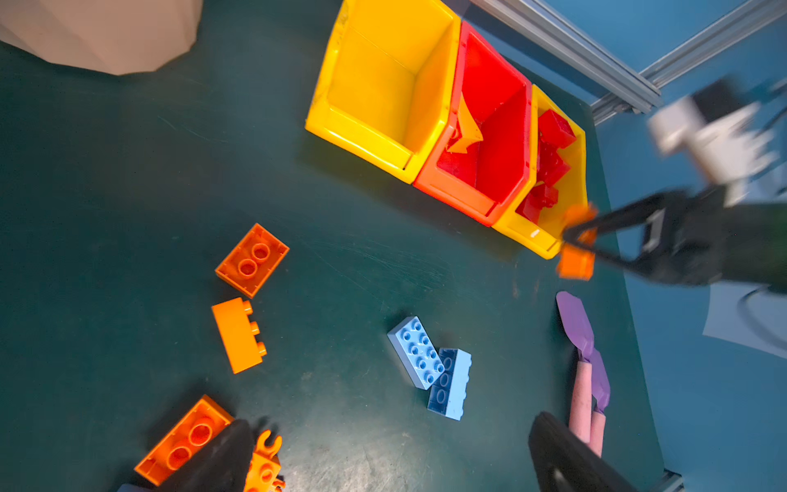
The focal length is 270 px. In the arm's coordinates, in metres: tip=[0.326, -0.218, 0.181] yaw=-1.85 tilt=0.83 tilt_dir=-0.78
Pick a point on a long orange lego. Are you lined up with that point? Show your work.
Long orange lego: at (239, 330)
Where the gripper would land, going straight down: (291, 377)
Error right in the picture ≈ -0.046 m
Error up in the picture ≈ 0.036 m
Picture right, in the arm's axes = (cos(yaw), sin(yaw)) = (cos(-1.85), sin(-1.85)) = (-0.276, -0.961)
Picture up, in the arm's axes = (-sin(yaw), cos(yaw)) = (0.961, -0.276)
Move = error right × picture right + error up × picture up = -0.046 × (-0.276, -0.961) + 0.036 × (0.961, -0.276) = (0.047, 0.034) m
New position = tip + move = (0.326, -0.218) + (0.047, 0.034) = (0.373, -0.184) m
Distance to move = √(0.047² + 0.034²) = 0.058 m
Lined up (within 0.02 m)? 0.058 ≥ 0.02, so no
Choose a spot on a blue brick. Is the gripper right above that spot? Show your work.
Blue brick: at (408, 337)
Where the gripper would land, going straight down: (291, 377)
Error right in the picture ≈ 0.106 m
Error up in the picture ≈ 0.033 m
Picture right, in the arm's axes = (cos(yaw), sin(yaw)) = (cos(-1.85), sin(-1.85)) = (-0.276, -0.961)
Picture up, in the arm's axes = (-sin(yaw), cos(yaw)) = (0.961, -0.276)
Move = error right × picture right + error up × picture up = 0.106 × (-0.276, -0.961) + 0.033 × (0.961, -0.276) = (0.002, -0.111) m
New position = tip + move = (0.326, -0.218) + (0.002, -0.111) = (0.328, -0.329) m
Distance to move = √(0.002² + (-0.111)²) = 0.111 m
Lined up (within 0.02 m)? 0.111 ≥ 0.02, so no
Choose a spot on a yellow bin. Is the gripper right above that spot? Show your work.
Yellow bin: at (381, 101)
Where the gripper would land, going straight down: (291, 377)
Error right in the picture ≈ 0.078 m
Error up in the picture ≈ 0.291 m
Picture right, in the arm's axes = (cos(yaw), sin(yaw)) = (cos(-1.85), sin(-1.85)) = (-0.276, -0.961)
Picture up, in the arm's axes = (-sin(yaw), cos(yaw)) = (0.961, -0.276)
Move = error right × picture right + error up × picture up = 0.078 × (-0.276, -0.961) + 0.291 × (0.961, -0.276) = (0.258, -0.155) m
New position = tip + move = (0.326, -0.218) + (0.258, -0.155) = (0.584, -0.373) m
Distance to move = √(0.258² + (-0.155)²) = 0.301 m
Lined up (within 0.02 m)? 0.301 ≥ 0.02, so no
